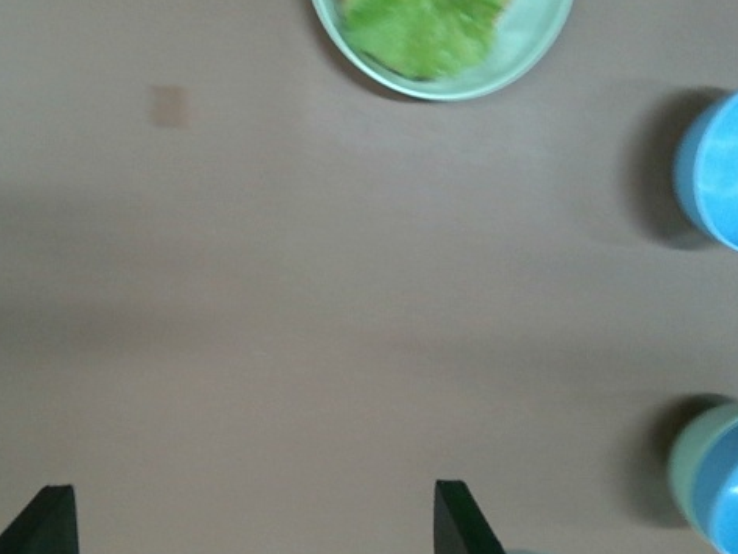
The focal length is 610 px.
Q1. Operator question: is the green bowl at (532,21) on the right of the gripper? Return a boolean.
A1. true

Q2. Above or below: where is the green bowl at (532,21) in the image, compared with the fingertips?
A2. Above.

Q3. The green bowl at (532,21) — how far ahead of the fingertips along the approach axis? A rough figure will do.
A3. Approx. 30 cm.

